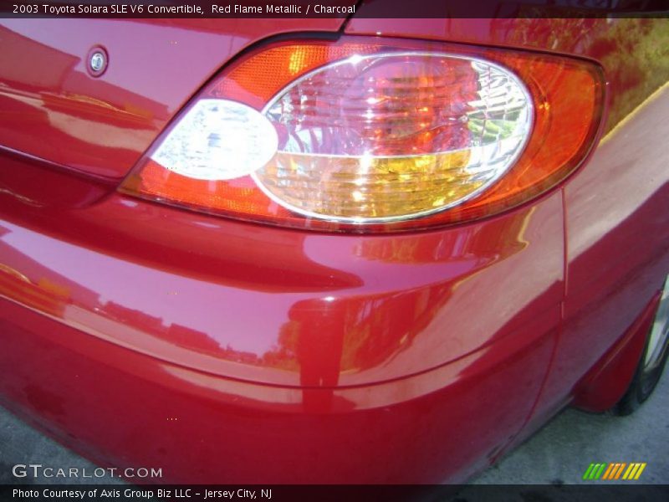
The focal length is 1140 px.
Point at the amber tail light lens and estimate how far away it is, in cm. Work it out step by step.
Location: (375, 135)
Edges: (134, 168), (599, 115)
Size in pixels = √((599 − 134)² + (168 − 115)²) = 468 px
Real size ≈ 47.0 cm
Distance = focal length × real size / size in pixels = 1140 × 47.0 / 468 = 114.5 cm
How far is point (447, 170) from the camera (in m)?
1.152
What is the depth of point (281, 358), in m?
1.111
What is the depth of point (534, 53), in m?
1.137
